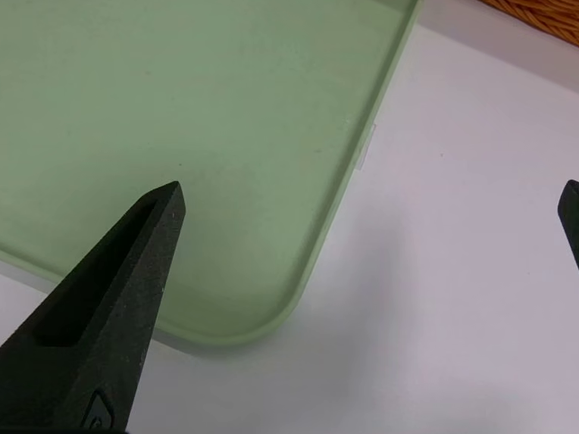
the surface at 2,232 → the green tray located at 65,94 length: 7.3 centimeters.
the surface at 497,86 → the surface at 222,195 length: 17.6 centimeters.
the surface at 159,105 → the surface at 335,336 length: 13.9 centimeters.
